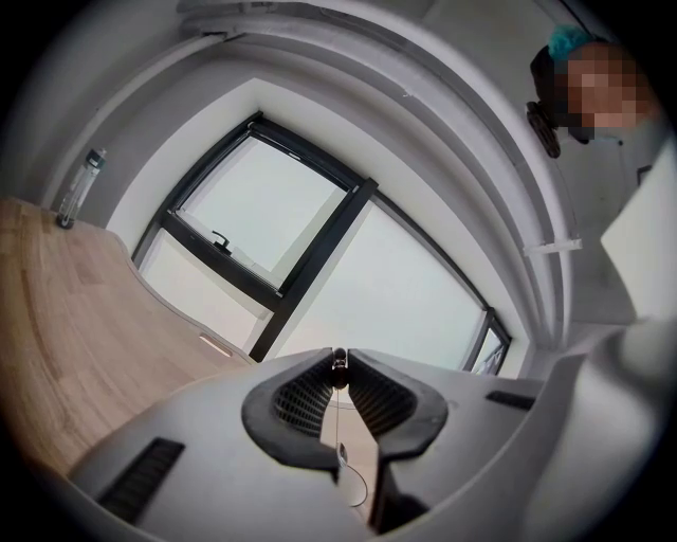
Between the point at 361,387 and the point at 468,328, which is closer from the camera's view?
the point at 361,387

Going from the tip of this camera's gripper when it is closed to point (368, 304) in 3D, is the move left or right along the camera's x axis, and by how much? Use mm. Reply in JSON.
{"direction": "right", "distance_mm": 180}

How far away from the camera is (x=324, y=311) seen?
2.915 ft

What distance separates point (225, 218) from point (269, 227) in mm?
262

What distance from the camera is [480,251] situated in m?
0.84

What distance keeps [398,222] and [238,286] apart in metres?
1.06

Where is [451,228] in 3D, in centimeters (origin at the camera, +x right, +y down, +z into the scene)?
(70.9, -26.7, 86.3)

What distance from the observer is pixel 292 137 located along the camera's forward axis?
0.84m

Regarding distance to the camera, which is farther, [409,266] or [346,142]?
[409,266]

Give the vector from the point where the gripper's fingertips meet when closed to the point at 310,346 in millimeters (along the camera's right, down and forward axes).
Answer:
(-165, 380, 744)

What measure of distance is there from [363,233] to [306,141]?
2.360ft

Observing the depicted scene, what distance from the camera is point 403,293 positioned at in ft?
3.38

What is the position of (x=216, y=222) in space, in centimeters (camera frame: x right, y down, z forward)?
(-68.7, -27.1, 75.6)

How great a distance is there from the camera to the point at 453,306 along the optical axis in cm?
115.7

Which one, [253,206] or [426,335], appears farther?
[426,335]

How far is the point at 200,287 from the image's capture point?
2.311 ft

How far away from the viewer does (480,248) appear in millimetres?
817

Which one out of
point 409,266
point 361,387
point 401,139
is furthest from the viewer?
point 409,266

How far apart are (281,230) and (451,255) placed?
3.988 feet

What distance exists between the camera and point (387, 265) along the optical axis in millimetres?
1012

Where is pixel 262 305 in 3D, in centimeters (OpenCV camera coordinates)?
(-37.8, 17.5, 75.2)

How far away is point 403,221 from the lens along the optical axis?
101.9cm

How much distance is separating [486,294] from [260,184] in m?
2.00

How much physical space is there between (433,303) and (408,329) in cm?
29.0

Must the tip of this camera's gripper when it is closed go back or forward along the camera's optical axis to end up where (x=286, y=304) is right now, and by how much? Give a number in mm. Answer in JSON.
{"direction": "forward", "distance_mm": 632}

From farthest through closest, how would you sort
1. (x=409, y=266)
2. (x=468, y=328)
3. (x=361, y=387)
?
(x=468, y=328) > (x=409, y=266) > (x=361, y=387)

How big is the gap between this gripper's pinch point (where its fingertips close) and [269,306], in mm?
744
